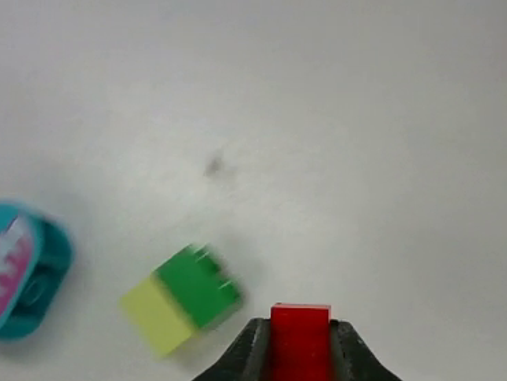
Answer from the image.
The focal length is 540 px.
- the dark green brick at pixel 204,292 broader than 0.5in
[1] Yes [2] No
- 1
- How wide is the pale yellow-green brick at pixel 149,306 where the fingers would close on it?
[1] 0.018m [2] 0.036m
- 1
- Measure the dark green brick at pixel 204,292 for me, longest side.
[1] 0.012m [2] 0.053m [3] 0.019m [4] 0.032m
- 4
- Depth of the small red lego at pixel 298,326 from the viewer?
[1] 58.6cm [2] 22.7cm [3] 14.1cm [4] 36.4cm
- 3
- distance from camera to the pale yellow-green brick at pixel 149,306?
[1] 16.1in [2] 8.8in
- 2
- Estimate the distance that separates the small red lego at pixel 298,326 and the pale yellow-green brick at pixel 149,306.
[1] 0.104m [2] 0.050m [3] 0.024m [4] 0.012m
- 1
